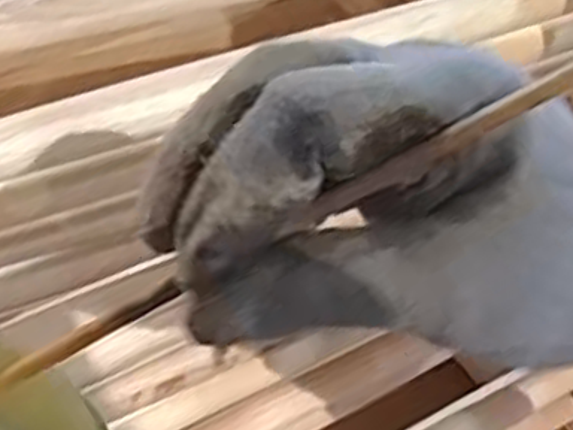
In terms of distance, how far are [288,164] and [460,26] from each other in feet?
0.850

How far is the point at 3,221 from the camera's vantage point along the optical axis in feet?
1.343

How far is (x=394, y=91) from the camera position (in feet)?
0.647

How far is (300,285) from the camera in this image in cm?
21.4

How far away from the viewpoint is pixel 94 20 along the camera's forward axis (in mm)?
382

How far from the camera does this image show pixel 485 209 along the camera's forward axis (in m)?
0.206

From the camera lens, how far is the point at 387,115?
19.7cm

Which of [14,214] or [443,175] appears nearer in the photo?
[443,175]

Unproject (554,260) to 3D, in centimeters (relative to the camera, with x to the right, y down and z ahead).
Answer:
(5.7, 1.0, 20.8)

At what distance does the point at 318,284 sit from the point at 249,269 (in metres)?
0.015

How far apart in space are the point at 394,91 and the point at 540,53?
0.298 metres

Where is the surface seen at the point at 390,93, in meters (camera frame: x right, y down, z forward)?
(0.020, -0.024, 0.197)

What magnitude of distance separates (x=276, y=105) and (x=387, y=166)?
27mm

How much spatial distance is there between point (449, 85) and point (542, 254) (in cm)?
4.1

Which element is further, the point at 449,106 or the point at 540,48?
the point at 540,48

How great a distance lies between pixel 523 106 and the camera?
19.0 centimetres

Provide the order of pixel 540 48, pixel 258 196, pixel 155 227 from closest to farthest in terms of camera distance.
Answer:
pixel 258 196
pixel 155 227
pixel 540 48

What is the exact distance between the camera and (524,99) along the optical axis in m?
0.189

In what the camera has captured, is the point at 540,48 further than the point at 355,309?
Yes

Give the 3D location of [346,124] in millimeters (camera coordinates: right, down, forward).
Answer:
(12, -18, 196)

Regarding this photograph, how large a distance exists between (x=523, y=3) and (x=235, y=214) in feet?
0.926

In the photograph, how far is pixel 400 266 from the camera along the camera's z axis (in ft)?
0.688

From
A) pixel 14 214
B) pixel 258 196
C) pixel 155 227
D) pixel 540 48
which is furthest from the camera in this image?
pixel 540 48
